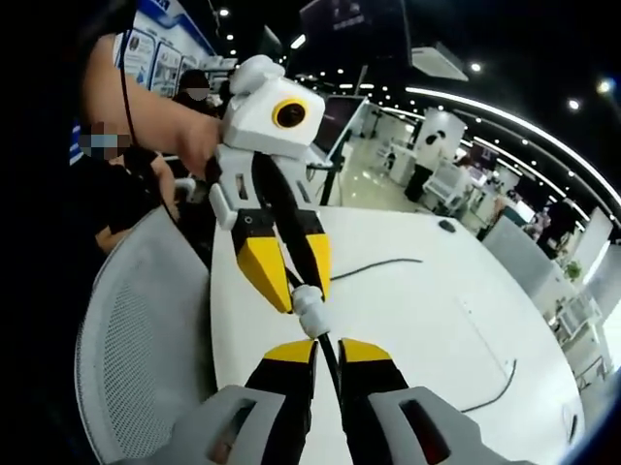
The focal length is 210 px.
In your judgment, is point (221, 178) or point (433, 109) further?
point (433, 109)

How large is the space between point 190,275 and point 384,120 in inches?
232.23

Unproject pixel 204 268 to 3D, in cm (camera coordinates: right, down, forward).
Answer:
(-22.4, 5.6, 35.3)

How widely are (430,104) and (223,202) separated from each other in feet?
20.138

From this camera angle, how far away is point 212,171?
141mm

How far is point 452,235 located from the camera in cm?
80.9

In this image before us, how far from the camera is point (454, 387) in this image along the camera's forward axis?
0.251 metres

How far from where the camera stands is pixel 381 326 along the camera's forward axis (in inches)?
14.03

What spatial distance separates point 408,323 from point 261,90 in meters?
0.447

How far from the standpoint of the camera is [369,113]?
484.2 centimetres

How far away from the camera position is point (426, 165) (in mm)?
2734

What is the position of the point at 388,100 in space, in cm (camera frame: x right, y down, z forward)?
(201.2, -405.9, 469.4)

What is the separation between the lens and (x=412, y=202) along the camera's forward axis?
323.6cm

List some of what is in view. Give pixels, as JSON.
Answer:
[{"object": "cable", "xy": [328, 353]}]

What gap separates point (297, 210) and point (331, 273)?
305mm

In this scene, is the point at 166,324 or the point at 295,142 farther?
the point at 166,324

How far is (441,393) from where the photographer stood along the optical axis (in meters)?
0.243

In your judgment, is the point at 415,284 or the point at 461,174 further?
the point at 461,174
